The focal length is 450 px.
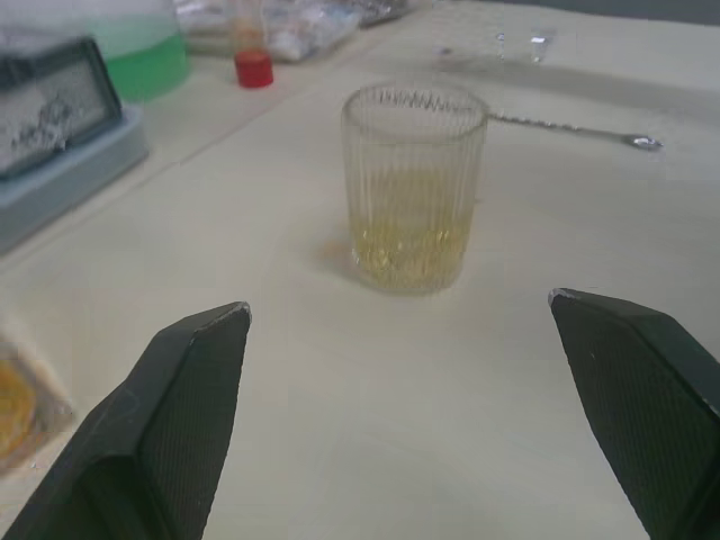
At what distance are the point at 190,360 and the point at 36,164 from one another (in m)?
0.298

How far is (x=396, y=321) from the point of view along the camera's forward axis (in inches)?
8.64

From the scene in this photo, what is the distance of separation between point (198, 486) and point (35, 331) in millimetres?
214

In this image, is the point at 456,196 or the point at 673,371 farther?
the point at 456,196

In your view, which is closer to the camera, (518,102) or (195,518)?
(195,518)

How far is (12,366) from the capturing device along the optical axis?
0.193m

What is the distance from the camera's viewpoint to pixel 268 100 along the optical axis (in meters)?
0.434

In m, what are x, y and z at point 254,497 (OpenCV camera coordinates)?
(-0.038, 0.082, 0.158)

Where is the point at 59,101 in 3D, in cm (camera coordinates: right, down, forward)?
(-20.1, -11.1, 29.1)

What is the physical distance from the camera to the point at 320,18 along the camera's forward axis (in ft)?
1.588

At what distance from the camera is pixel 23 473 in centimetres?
16.9

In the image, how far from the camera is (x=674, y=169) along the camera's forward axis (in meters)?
0.308

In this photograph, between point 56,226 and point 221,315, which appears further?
point 56,226

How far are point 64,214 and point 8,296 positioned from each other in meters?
0.075

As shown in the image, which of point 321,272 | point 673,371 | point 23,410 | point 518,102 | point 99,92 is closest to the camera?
point 673,371

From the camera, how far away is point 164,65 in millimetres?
437

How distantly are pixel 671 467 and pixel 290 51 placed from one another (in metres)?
0.510

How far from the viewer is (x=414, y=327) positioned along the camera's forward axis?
0.216 metres

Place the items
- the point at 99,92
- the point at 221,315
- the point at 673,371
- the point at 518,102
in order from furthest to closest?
the point at 518,102 > the point at 99,92 > the point at 221,315 > the point at 673,371

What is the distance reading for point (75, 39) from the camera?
0.962 feet

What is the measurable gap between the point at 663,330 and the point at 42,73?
13.86 inches

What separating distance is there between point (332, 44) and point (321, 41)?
0.089ft

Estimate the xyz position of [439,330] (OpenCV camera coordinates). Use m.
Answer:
(0.038, 0.030, 0.214)
